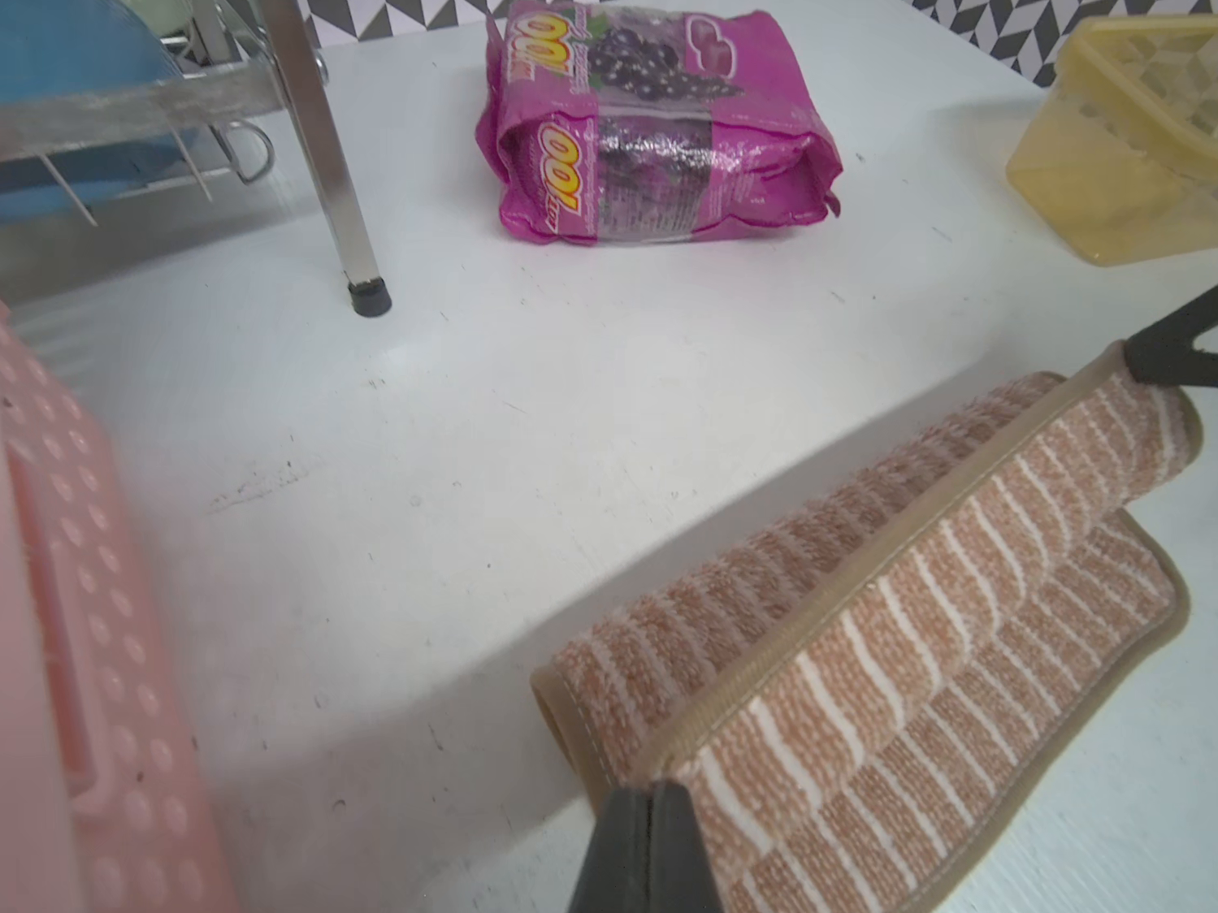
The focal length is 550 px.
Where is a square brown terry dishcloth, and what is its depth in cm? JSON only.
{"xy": [863, 677], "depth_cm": 13.8}
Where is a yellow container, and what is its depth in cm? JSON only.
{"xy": [1182, 139], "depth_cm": 27.4}
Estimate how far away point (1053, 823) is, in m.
0.17
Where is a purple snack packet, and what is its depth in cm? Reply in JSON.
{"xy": [652, 131], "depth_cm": 24.6}
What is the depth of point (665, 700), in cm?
14.6
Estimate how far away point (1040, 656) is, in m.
0.18
